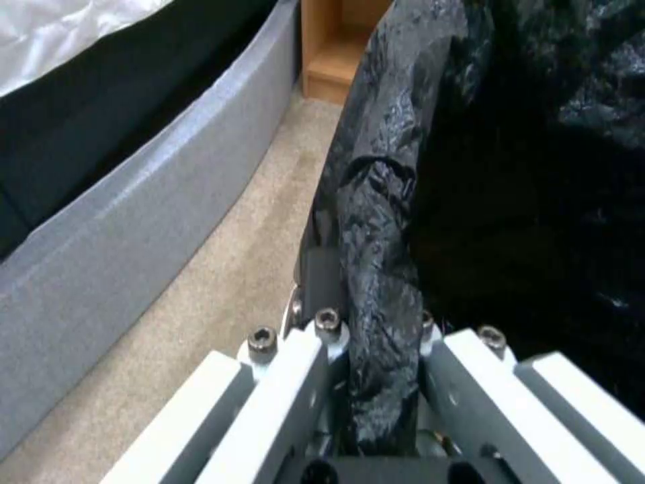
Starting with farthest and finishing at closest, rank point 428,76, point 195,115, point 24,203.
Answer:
point 195,115, point 24,203, point 428,76

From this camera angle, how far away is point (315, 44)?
35.90 inches

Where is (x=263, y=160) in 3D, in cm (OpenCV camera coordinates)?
(-13.7, -14.1, 78.3)

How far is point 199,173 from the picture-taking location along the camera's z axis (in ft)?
1.906

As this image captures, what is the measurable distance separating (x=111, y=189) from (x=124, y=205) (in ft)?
0.076

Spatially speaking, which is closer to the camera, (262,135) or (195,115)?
(195,115)

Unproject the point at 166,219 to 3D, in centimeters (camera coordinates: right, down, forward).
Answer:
(-25.5, -2.4, 54.0)

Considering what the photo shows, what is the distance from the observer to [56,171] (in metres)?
0.410

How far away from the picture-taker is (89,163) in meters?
0.446

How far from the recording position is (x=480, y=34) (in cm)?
13.5

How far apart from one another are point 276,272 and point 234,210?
0.518 ft

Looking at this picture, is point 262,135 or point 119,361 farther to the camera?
point 262,135

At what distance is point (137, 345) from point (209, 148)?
27.7 centimetres

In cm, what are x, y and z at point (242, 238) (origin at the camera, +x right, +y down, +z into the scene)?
(-15.7, 0.0, 65.7)

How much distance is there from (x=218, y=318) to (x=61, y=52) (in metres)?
0.345

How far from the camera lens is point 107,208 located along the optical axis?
0.447 meters

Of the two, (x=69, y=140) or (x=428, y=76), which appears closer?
(x=428, y=76)

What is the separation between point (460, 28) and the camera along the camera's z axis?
0.130 metres

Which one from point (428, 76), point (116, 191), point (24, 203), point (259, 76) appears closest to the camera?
point (428, 76)

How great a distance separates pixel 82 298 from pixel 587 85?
557mm

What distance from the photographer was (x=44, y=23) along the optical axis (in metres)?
0.333

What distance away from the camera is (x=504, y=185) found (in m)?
0.191

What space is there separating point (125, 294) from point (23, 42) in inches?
11.07
